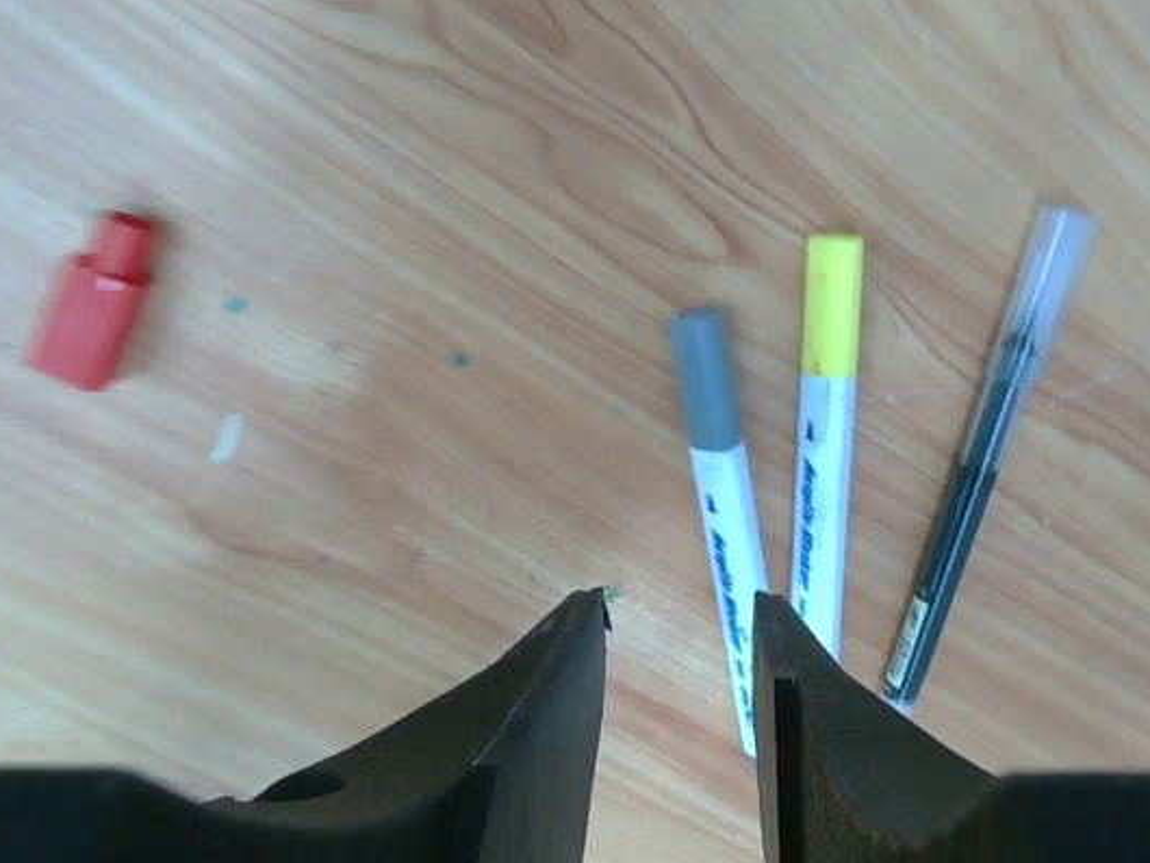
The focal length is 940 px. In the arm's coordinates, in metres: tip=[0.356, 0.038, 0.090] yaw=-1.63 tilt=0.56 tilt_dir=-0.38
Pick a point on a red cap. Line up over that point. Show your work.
Red cap: pixel (98, 293)
Going straight down, the gripper lands at: (626, 475)
Gap right in the picture ≈ -0.100 m
Gap up in the picture ≈ 0.046 m
Picture right, in the arm's axes = (cos(yaw), sin(yaw)) = (cos(-1.63), sin(-1.63)) = (-0.059, -0.998)
Picture up, in the arm's axes = (-sin(yaw), cos(yaw)) = (0.998, -0.059)
Move = gap right × picture right + gap up × picture up = -0.100 × (-0.059, -0.998) + 0.046 × (0.998, -0.059) = (0.052, 0.097) m
New position = tip + move = (0.356, 0.038) + (0.052, 0.097) = (0.408, 0.135) m
Distance to move = √(0.052² + 0.097²) = 0.110 m
Lined up before the move (within 0.02 m)? 0.110 ≥ 0.02, so no
